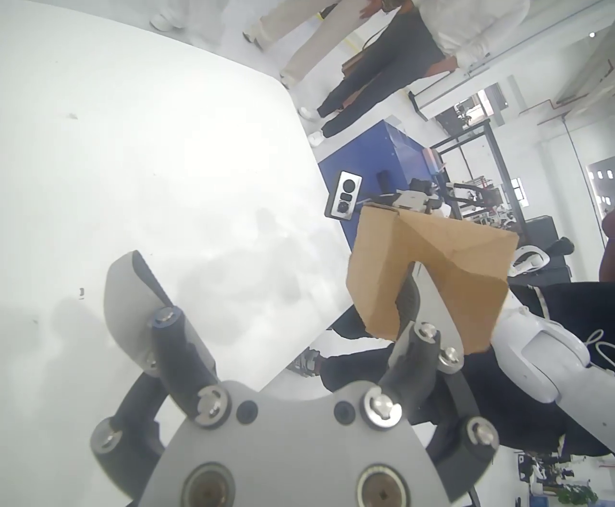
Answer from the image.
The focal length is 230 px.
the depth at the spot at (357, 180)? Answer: About 31.4 cm.
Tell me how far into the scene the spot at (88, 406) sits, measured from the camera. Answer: Close to 19.9 cm.
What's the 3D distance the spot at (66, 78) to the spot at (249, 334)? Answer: It's about 40.8 cm.
